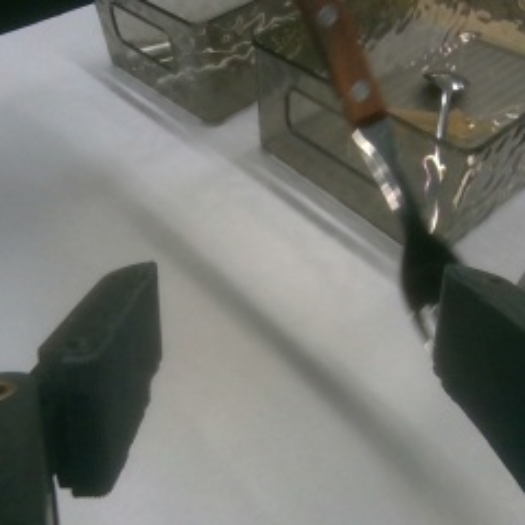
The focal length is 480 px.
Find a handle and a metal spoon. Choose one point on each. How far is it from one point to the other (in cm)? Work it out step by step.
Handle: pixel (346, 82), depth: about 15.3 cm
Metal spoon: pixel (447, 82), depth: about 35.1 cm
Offset in the image plane: about 13.6 cm
Depth offset = 35.1 - 15.3 = 19.8 cm
Straight-line distance = sqrt(offset in the image plane^2 + depth offset^2) = sqrt(13.6^2 + 19.8^2) = 24.0 cm
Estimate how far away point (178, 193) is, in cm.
31.3
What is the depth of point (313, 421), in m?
0.21
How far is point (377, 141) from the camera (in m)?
0.16
